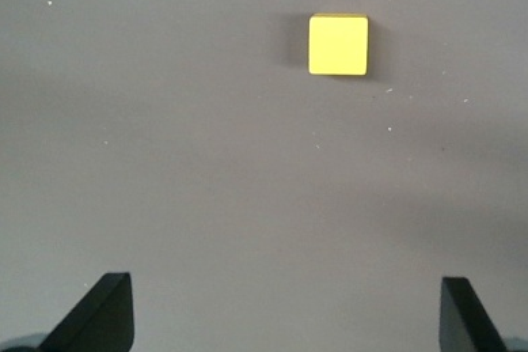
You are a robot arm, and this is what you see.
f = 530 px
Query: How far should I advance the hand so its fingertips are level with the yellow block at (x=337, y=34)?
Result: I'd say 0.302 m.
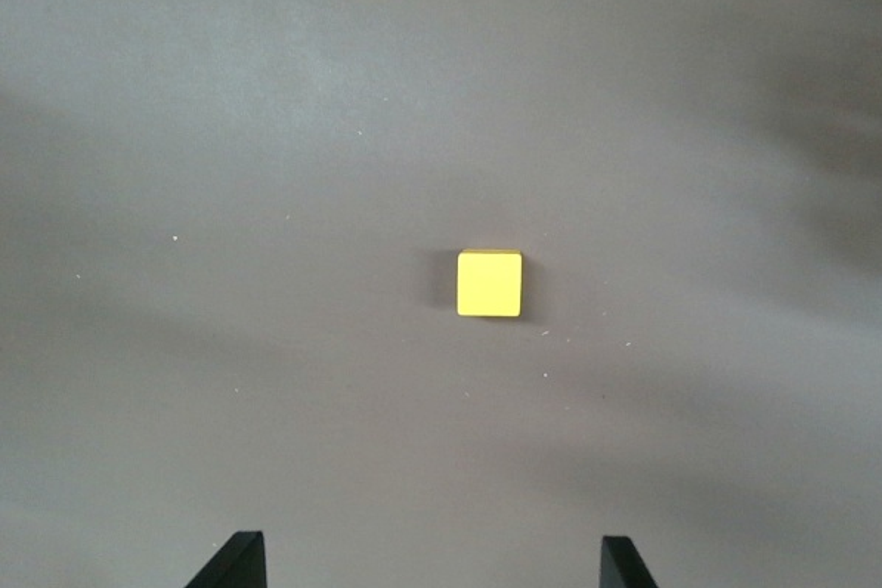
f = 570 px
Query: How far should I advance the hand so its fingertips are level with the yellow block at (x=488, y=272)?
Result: I'd say 0.303 m.
